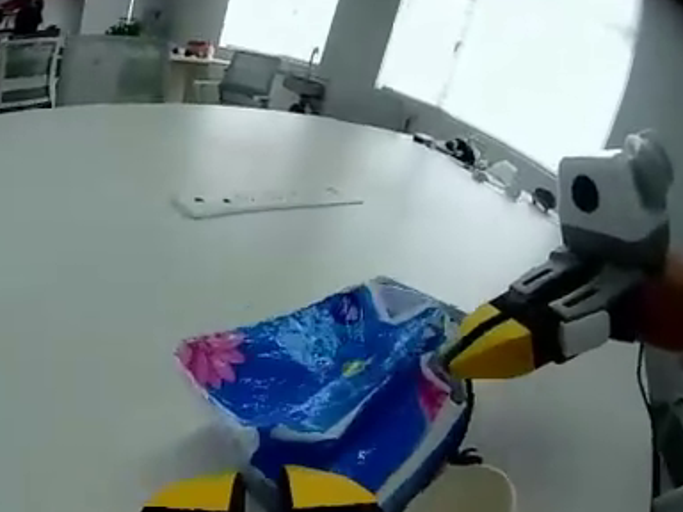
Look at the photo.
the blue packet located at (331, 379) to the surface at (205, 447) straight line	0.083 m
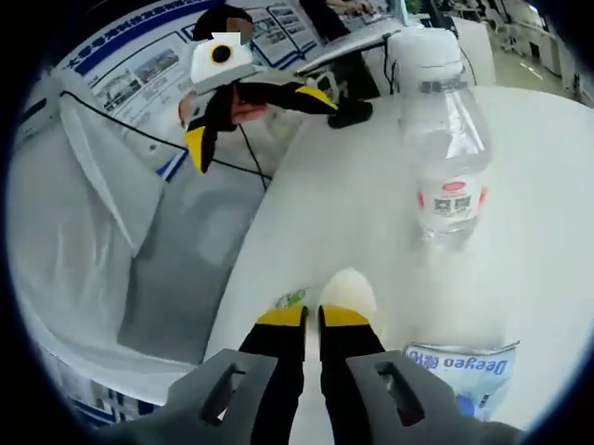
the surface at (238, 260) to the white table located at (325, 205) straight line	0.171 m
